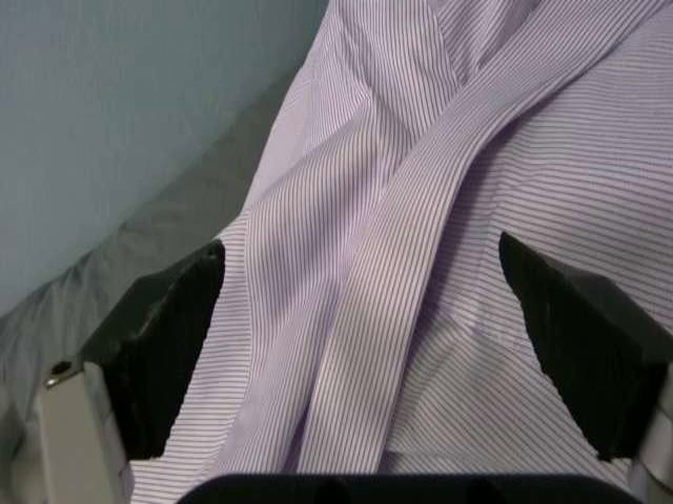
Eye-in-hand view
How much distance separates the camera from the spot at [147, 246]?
The z-distance from the camera to the spot at [147, 246] is 46.0cm.

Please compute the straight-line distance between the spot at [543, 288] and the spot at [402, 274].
The spot at [402, 274] lies at a distance from the spot at [543, 288] of about 7.4cm.

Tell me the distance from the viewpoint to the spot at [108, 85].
Seen from the camera, the spot at [108, 85] lies at a depth of 42.9cm.

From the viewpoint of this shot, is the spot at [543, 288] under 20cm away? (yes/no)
yes

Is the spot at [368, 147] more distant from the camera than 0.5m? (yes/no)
no

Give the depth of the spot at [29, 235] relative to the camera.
The spot at [29, 235] sits 57.5cm from the camera.

